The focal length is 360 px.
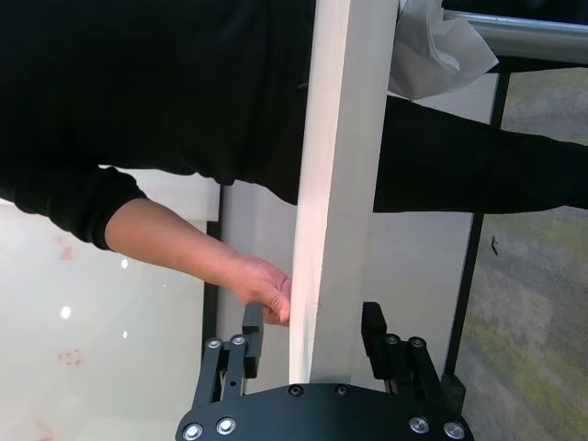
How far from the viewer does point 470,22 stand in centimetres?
28.3

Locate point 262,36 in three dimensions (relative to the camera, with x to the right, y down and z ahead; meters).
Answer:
(-0.038, -0.260, 0.495)

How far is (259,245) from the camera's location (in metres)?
1.358

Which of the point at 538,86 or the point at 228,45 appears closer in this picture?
the point at 228,45

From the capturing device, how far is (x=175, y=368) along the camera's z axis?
145.0cm

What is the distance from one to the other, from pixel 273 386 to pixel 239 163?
3.896 ft

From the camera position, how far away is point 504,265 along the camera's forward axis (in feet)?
4.058

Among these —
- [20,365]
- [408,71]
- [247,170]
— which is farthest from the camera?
[20,365]

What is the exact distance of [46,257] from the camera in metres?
1.313

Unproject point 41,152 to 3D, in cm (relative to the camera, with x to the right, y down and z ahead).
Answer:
(-36.5, -10.5, 52.5)

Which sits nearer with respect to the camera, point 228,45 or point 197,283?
point 228,45

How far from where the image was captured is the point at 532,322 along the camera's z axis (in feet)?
3.561

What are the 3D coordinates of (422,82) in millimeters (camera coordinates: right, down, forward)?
(102, -110, 276)

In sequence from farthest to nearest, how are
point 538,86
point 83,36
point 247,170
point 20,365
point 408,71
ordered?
point 20,365 → point 538,86 → point 247,170 → point 83,36 → point 408,71

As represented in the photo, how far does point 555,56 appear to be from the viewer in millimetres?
298

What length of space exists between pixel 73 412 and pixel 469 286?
168.7 cm

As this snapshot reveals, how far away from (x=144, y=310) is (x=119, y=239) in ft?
3.205

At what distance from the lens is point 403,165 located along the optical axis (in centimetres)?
60.0

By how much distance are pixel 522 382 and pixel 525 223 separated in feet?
1.631

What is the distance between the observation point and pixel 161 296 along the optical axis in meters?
1.382

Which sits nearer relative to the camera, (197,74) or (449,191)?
(197,74)

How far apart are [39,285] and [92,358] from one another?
0.350 m

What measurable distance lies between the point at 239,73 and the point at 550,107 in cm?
105.6
